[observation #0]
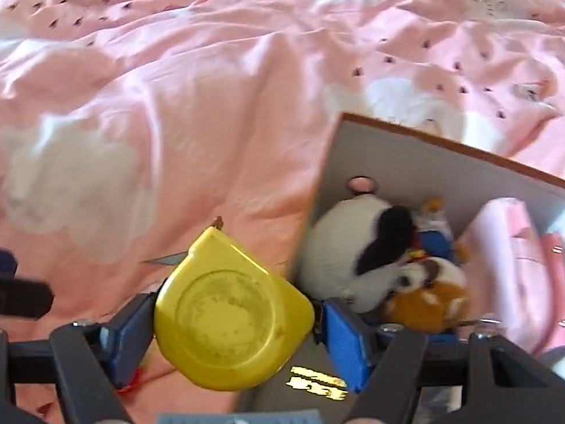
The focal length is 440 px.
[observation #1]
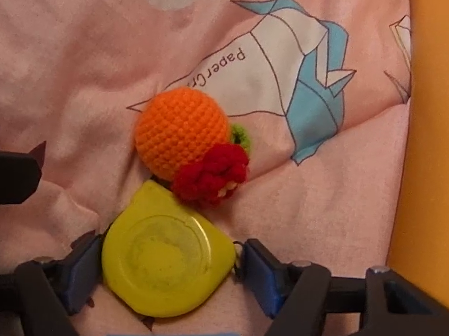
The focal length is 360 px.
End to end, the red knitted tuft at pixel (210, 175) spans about 2.8 centimeters.
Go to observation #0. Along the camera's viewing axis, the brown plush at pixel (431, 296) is 27.5 centimeters out.
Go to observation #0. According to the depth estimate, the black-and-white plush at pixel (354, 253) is 27.6 centimeters from the camera.
